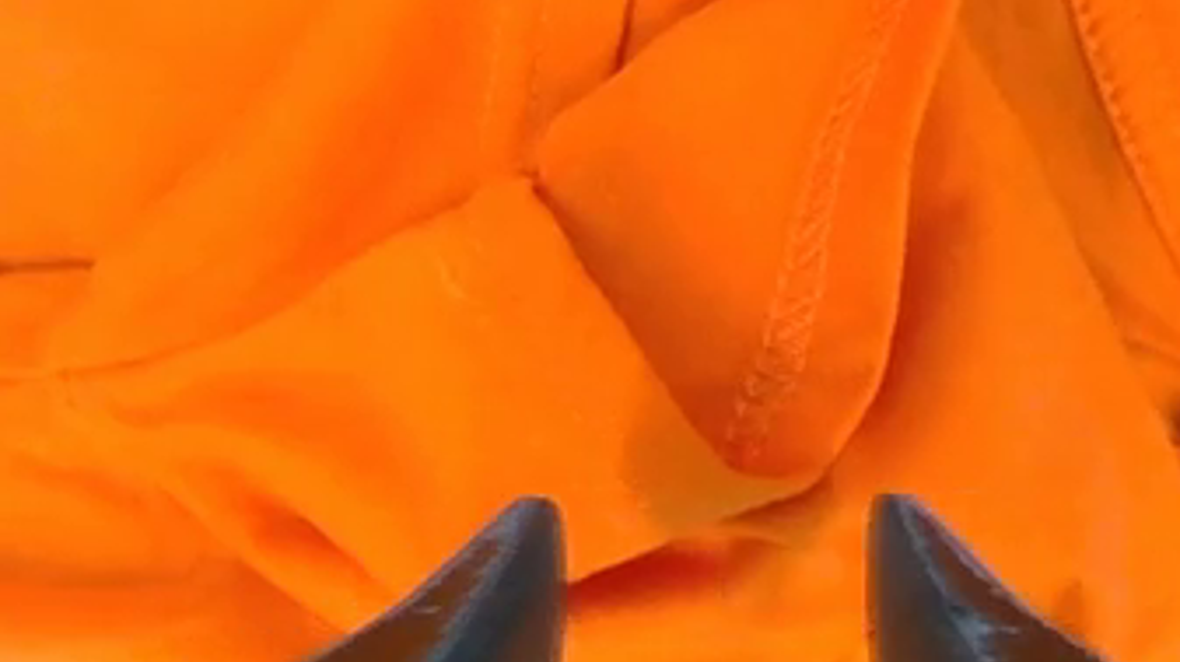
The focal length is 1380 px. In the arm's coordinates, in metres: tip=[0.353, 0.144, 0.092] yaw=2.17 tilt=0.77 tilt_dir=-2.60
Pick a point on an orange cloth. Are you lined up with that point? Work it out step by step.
Orange cloth: at (341, 19)
Spot straight below the gripper: (698, 443)
Gap right in the image ≈ -0.052 m
Gap up in the image ≈ 0.060 m
Image right, in the arm's axes = (cos(yaw), sin(yaw)) = (cos(2.17), sin(2.17)) = (-0.564, 0.826)
Image up, in the arm's axes = (-sin(yaw), cos(yaw)) = (-0.826, -0.564)
Move = gap right × image right + gap up × image up = -0.052 × (-0.564, 0.826) + 0.060 × (-0.826, -0.564) = (-0.020, -0.077) m
Goal = tip + move = (0.353, 0.144) + (-0.020, -0.077) = (0.333, 0.067) m
Distance to move = √((-0.020)² + (-0.077)²) = 0.080 m
Lined up (within 0.02 m)? 0.080 ≥ 0.02, so no
